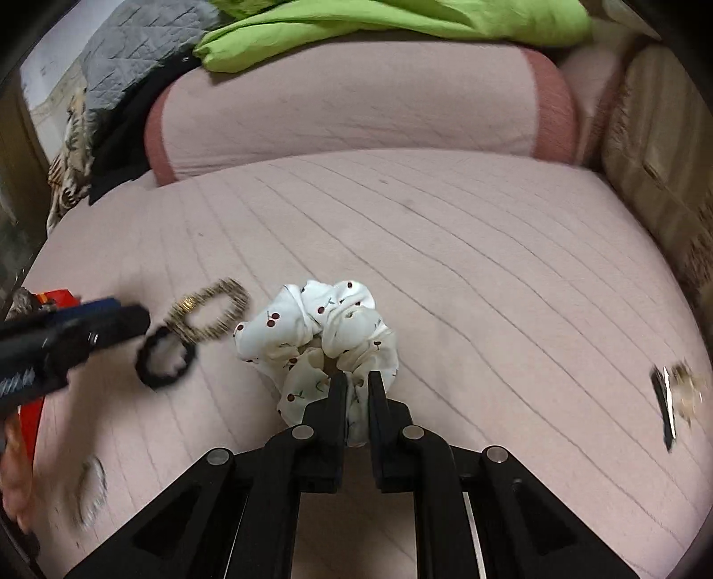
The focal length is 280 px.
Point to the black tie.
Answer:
(165, 361)

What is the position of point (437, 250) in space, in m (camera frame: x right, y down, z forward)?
(0.064, -0.043, 0.195)

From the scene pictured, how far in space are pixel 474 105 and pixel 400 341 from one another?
35.9cm

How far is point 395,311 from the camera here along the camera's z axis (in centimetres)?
16.9

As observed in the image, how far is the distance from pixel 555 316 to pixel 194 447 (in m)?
0.25

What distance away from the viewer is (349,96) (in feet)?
0.98

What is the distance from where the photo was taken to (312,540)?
0.10 m

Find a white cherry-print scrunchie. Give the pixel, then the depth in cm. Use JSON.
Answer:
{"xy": [321, 329], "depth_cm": 13.5}

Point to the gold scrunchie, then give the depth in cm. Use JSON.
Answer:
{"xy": [209, 311], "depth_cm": 18.8}

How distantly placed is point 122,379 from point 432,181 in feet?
1.13

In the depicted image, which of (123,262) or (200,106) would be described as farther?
(200,106)

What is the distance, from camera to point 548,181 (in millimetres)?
255

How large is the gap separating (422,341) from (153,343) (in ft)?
0.65

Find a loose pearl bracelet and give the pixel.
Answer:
(91, 490)

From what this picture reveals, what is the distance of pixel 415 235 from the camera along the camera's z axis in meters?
0.21

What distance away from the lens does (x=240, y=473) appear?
2.51 inches

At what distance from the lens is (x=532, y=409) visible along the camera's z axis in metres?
0.12

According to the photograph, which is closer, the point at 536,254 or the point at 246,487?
the point at 246,487

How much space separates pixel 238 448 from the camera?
130 mm

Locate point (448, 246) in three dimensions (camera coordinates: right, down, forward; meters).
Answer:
(0.073, -0.046, 0.195)

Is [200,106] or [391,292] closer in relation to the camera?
[391,292]
